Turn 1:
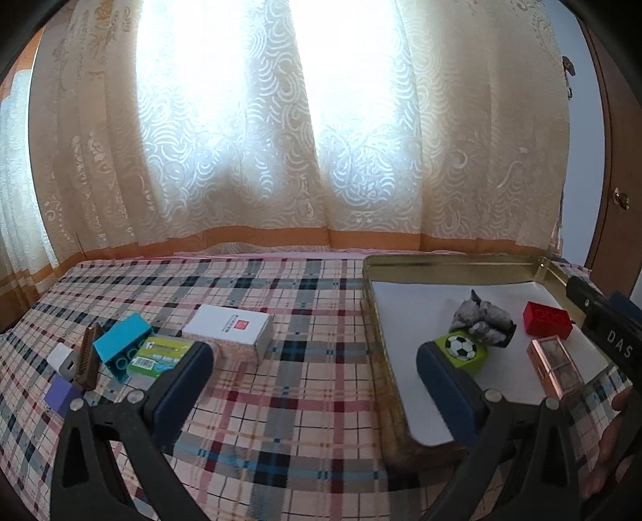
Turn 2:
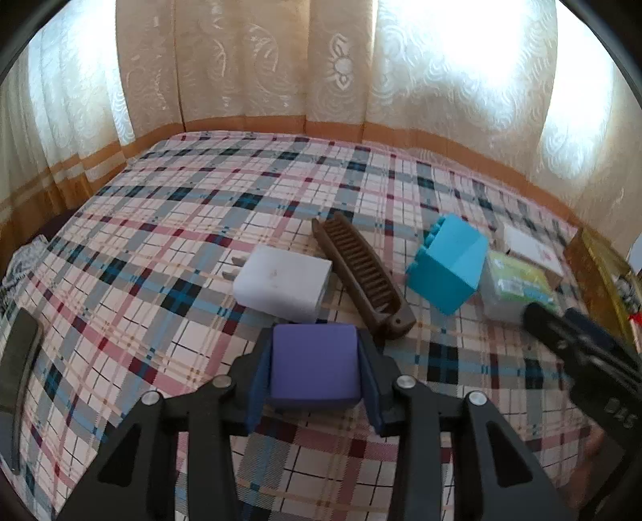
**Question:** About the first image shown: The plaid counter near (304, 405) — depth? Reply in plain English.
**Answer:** Roughly 16.3 centimeters from the viewpoint.

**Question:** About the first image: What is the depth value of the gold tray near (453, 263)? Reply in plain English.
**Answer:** The gold tray near (453, 263) sits about 25.2 centimeters away.

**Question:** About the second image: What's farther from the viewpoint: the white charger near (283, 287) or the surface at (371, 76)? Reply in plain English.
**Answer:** the surface at (371, 76)

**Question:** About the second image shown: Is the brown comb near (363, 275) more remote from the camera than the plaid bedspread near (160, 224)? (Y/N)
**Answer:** N

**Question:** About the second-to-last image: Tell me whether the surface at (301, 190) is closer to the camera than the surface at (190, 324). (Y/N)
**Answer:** N

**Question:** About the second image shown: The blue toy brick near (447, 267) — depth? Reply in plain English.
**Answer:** The blue toy brick near (447, 267) sits about 12.5 centimeters away.

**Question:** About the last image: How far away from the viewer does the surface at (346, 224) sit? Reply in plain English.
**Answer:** 16.9 centimeters.

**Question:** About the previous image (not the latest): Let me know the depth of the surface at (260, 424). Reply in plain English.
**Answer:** Depth: 14.8 centimeters.

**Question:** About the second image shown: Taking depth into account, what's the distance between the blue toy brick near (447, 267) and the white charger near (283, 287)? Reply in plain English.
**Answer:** Straight line: 9.3 centimeters.

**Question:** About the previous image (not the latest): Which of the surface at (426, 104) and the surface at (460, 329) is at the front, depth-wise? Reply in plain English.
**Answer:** That's the surface at (460, 329).

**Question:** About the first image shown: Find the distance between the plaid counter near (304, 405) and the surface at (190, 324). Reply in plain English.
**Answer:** It's about 12.6 centimeters.

